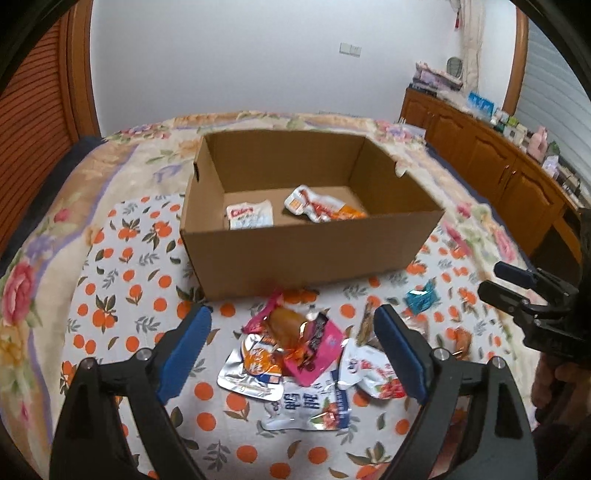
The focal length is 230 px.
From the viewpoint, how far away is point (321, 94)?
1.466m

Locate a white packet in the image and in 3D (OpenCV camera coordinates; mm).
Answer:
(251, 217), at (-67, -44, 359)

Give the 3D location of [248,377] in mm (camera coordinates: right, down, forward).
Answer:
(-46, 135, 200)

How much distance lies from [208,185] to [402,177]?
295 mm

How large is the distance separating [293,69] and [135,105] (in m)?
1.203

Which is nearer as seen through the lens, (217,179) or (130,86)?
(217,179)

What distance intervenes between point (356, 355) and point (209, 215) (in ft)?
0.820

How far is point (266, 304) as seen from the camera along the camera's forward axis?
273 millimetres

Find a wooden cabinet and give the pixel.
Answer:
[480, 148]

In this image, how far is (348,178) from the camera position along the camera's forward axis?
0.460 metres

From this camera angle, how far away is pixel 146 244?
31.0cm

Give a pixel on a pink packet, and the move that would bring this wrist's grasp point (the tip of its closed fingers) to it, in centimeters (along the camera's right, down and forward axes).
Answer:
(321,351), offset (3.0, 7.7, 9.0)

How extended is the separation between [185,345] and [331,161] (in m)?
0.415

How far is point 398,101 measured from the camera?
155.4 cm

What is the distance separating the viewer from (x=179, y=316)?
0.801 ft

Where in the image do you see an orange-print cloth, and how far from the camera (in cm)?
[129, 281], 26.2 cm

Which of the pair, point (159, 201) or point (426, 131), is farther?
point (426, 131)

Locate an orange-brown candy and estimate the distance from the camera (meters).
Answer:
(288, 325), 0.221 meters

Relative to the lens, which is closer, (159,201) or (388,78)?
(159,201)

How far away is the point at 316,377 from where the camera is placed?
204mm

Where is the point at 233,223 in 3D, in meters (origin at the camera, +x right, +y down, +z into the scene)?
(-0.096, -0.035, 0.353)

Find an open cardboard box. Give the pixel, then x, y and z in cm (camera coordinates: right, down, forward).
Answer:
(314,255), at (2.2, 1.1, 23.7)

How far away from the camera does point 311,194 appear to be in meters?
0.411
